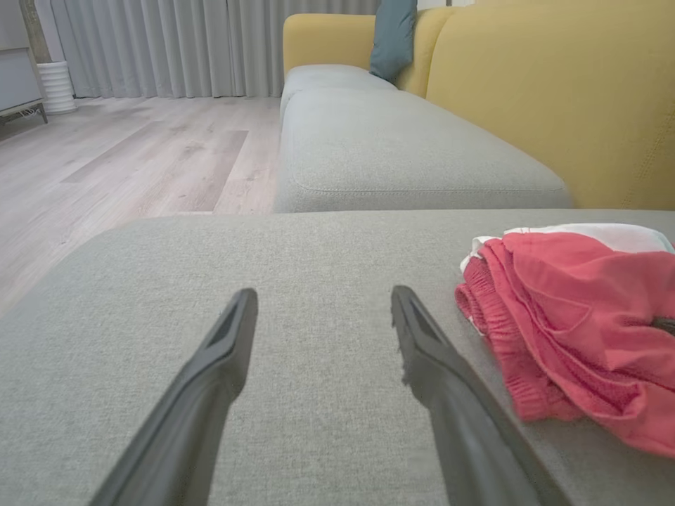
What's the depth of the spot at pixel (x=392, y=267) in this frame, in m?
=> 0.313 m
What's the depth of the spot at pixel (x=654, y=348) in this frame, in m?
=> 0.170 m
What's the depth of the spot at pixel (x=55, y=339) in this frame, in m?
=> 0.238 m
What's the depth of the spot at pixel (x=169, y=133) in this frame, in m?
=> 2.156 m
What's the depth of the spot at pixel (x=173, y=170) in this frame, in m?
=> 1.602 m
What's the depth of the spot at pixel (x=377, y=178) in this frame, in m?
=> 0.614 m
